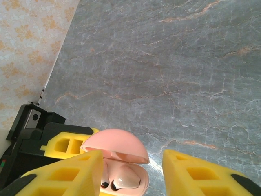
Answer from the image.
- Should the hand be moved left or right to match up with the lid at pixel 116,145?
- Left.
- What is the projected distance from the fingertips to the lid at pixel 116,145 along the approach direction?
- 0.008 m.
